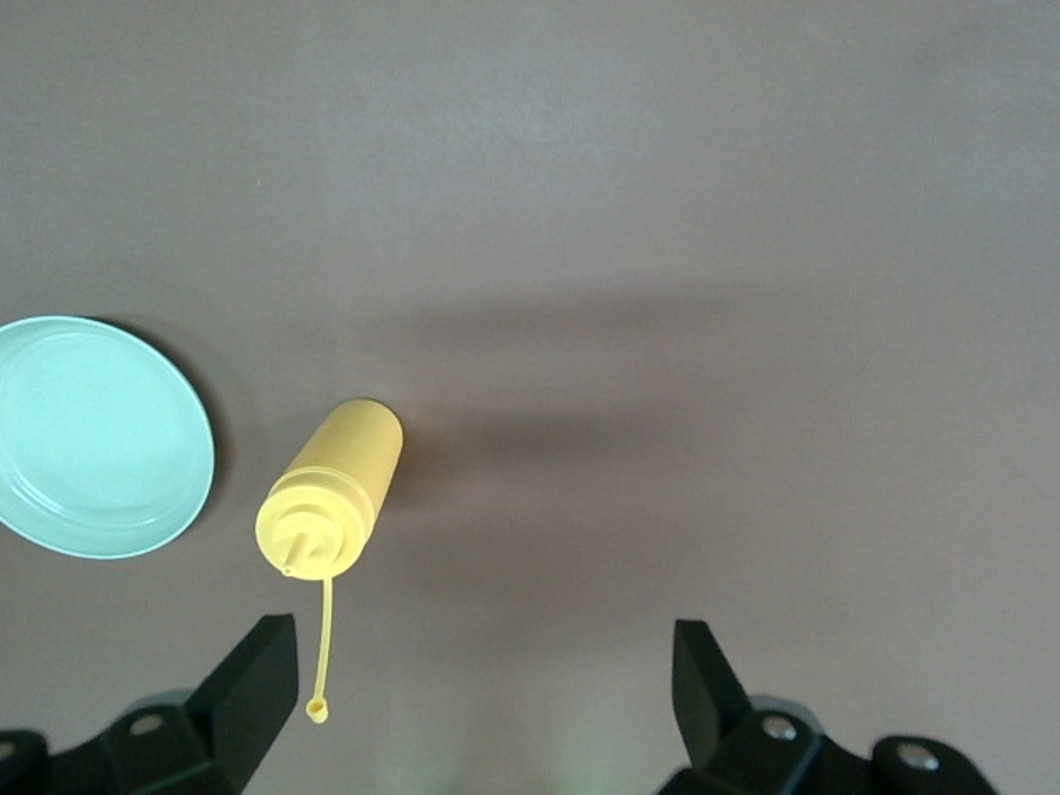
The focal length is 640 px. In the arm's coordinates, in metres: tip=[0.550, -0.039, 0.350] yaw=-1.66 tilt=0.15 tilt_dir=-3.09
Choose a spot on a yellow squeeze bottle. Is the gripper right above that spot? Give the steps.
Yellow squeeze bottle: at (318, 514)
Spot straight below the gripper: (506, 360)
Offset right in the picture: about -0.103 m
Offset up in the picture: about -0.051 m
Picture right, in the arm's axes = (cos(yaw), sin(yaw)) = (cos(-1.66), sin(-1.66)) = (-0.089, -0.996)
Picture up, in the arm's axes = (-sin(yaw), cos(yaw)) = (0.996, -0.089)
Move = offset right * picture right + offset up * picture up = -0.103 * (-0.089, -0.996) + (-0.051) * (0.996, -0.089) = (-0.042, 0.107) m
Target = tip + move = (0.550, -0.039) + (-0.042, 0.107) = (0.508, 0.068) m
Distance to move = sqrt((-0.042)^2 + 0.107^2) = 0.115 m
Lined up (within 0.02 m)? 0.115 >= 0.02, so no
